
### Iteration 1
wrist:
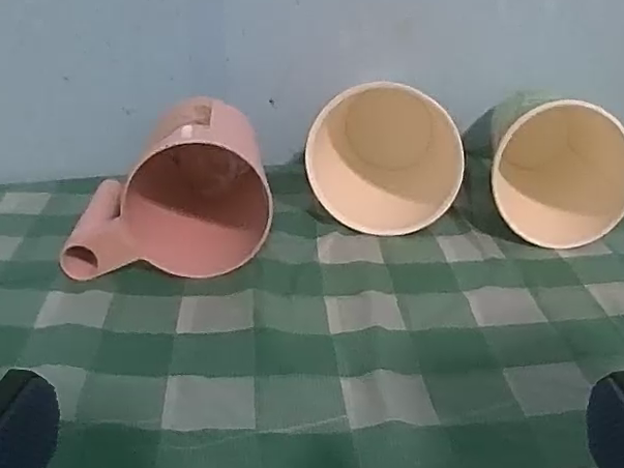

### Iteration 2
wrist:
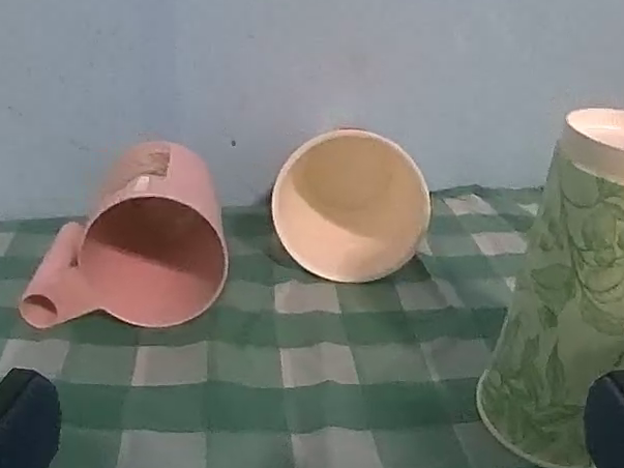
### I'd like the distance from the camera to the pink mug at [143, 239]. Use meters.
0.377

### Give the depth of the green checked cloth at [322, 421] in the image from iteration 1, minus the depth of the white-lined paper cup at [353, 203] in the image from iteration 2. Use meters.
-0.160

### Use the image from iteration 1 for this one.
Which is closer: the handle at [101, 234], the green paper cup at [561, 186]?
handle

